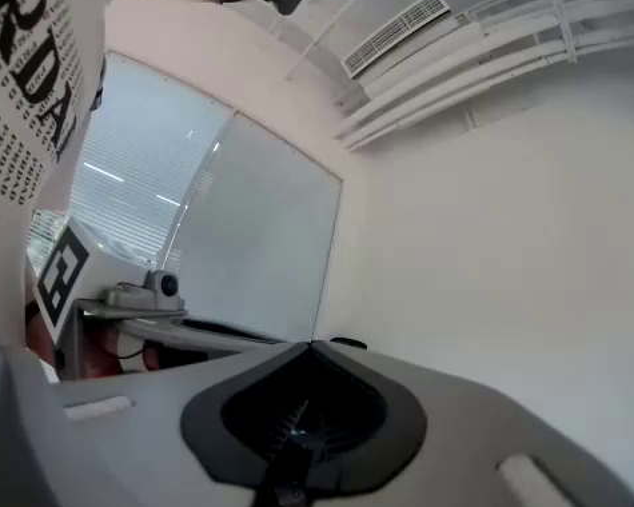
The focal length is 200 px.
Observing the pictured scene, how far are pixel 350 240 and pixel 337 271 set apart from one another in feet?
0.984

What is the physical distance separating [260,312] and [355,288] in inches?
31.30

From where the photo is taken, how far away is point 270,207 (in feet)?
4.032

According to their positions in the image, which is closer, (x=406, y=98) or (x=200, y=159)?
(x=200, y=159)

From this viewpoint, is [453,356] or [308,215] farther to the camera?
[308,215]

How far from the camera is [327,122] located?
1.625m

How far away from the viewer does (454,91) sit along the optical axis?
943mm

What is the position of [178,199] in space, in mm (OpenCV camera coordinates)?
(-727, -278, 899)

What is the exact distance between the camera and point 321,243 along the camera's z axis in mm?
1466

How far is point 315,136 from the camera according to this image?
1.517m

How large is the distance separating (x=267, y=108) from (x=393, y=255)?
1.427 m

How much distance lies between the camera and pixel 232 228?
1.076 m

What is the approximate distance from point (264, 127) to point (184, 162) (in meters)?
0.610

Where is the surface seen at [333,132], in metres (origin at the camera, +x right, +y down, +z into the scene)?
(0.148, -1.072, 1.611)

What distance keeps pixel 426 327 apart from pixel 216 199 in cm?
140.6

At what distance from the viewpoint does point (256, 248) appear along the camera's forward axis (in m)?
1.159

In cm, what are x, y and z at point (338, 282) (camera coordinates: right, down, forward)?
(16.6, 22.3, 154.7)

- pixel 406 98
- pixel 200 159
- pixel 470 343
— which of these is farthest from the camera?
pixel 406 98

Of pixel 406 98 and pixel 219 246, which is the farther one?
pixel 406 98

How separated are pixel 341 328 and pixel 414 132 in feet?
5.927

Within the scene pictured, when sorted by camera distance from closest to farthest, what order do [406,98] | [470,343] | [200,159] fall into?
[470,343], [200,159], [406,98]

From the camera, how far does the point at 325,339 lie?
1.431 meters

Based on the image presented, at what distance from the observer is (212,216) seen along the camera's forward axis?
3.306 feet
